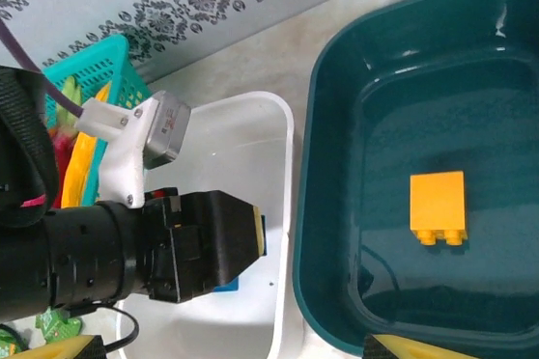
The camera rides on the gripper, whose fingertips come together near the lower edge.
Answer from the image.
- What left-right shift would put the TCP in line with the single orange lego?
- right 13.3 centimeters
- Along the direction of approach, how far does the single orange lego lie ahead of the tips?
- about 15.3 centimeters
